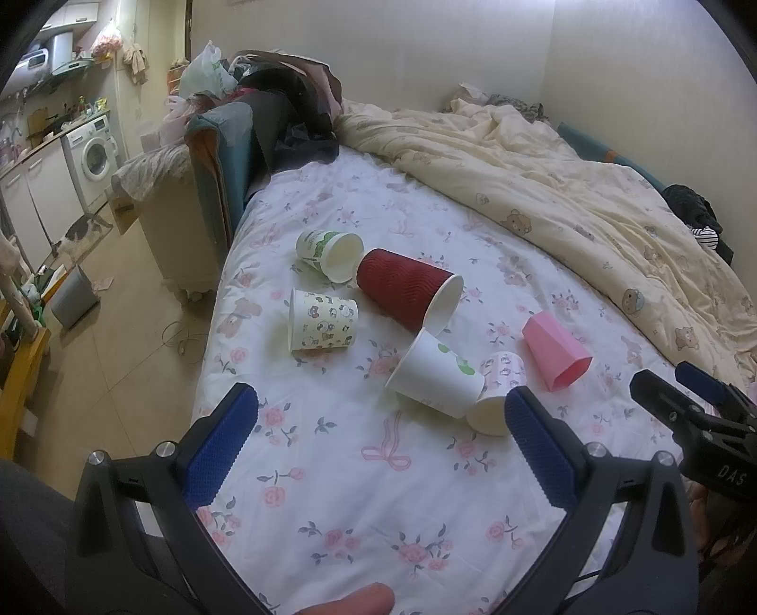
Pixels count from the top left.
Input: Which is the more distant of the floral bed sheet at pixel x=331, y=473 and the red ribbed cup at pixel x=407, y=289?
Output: The red ribbed cup
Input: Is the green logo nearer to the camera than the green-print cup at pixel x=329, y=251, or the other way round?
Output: The green logo
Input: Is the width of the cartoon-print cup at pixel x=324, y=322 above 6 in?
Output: No
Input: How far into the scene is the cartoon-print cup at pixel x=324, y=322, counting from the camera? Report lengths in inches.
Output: Roughly 11.4 in
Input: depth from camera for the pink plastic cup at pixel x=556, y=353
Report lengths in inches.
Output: Roughly 11.8 in
